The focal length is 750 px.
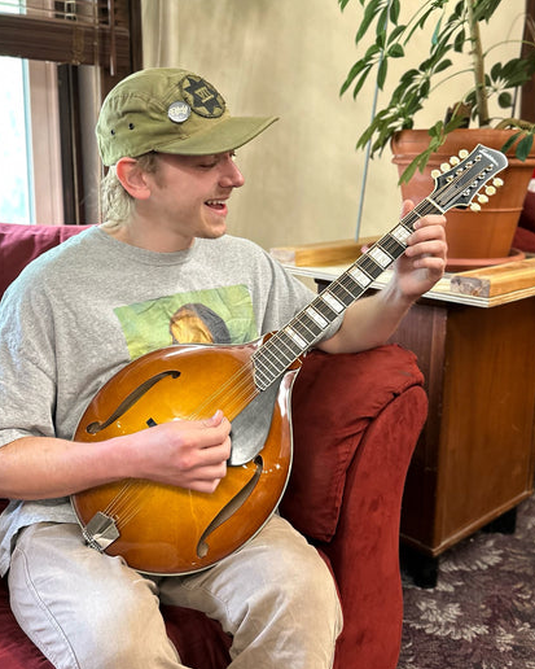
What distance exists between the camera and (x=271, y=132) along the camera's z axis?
2235 millimetres

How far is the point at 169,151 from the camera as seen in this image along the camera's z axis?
45.1 inches

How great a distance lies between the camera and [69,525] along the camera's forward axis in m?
1.12

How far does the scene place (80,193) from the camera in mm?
1940

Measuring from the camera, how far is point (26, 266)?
133 cm

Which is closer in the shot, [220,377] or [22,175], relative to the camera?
[220,377]

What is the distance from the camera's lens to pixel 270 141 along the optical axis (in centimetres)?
224

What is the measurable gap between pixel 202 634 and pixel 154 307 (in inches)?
20.0

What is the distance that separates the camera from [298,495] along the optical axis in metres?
1.25

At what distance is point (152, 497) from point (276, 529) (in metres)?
0.23

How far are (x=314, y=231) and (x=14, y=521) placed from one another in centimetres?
154

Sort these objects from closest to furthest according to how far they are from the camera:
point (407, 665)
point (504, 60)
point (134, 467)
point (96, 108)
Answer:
1. point (134, 467)
2. point (407, 665)
3. point (96, 108)
4. point (504, 60)

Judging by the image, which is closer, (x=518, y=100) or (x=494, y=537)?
(x=494, y=537)

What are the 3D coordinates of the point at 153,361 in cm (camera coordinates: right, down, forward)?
(-17, 4, 114)

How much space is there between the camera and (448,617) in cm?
169

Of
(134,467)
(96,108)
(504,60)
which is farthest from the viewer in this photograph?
(504,60)

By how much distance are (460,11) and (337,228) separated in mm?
894

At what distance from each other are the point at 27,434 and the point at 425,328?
96 cm

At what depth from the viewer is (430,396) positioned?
1712 mm

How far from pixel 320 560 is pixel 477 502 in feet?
2.93

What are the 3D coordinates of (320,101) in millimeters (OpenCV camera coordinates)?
(167, -731, 2347)

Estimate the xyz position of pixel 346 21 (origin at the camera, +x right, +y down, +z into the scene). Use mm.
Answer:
(249, -987, 2353)

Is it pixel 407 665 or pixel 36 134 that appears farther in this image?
pixel 36 134
